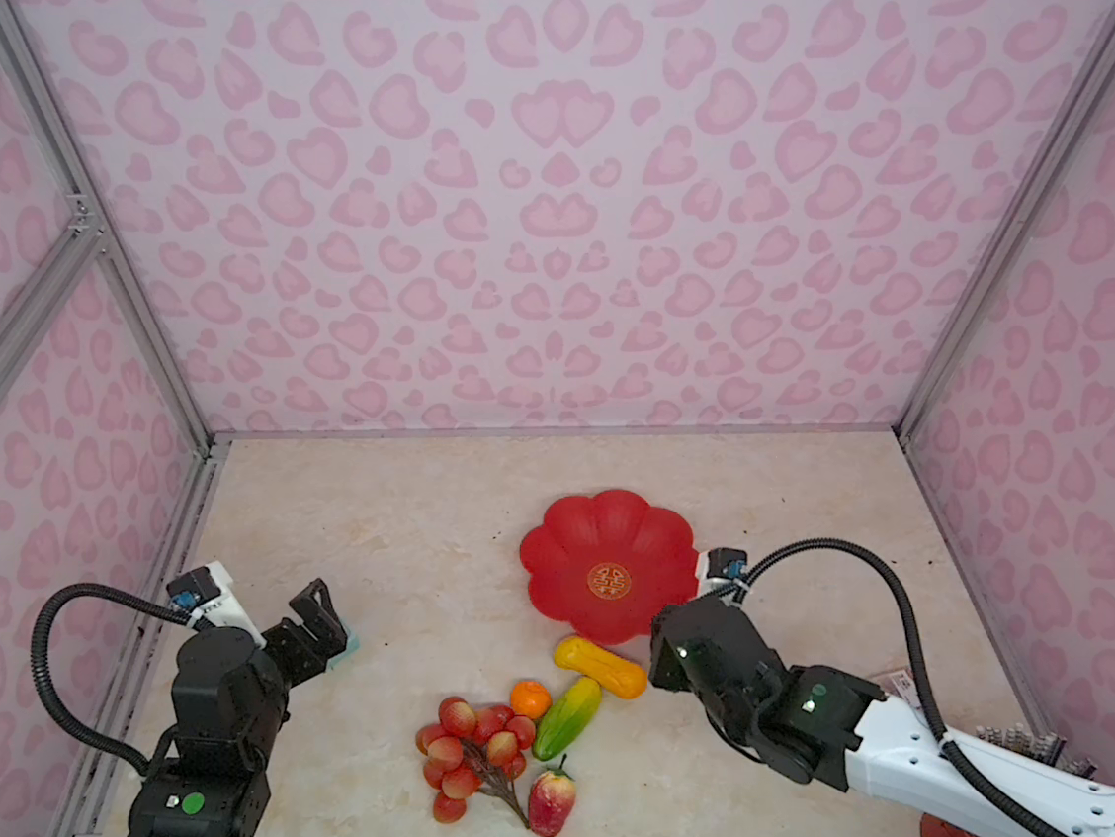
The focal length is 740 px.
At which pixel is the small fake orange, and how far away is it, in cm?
(530, 698), 89.1 cm
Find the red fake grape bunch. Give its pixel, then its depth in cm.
(475, 749), 85.6 cm
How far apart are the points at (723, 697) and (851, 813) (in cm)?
37.0
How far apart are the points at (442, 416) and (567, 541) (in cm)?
33.2
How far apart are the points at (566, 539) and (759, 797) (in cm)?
41.5
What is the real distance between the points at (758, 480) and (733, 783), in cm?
49.2
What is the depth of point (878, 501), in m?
1.14
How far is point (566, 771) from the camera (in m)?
0.85
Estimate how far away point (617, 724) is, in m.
0.91
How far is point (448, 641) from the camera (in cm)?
99.5
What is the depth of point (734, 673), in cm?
59.2
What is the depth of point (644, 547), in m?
1.08
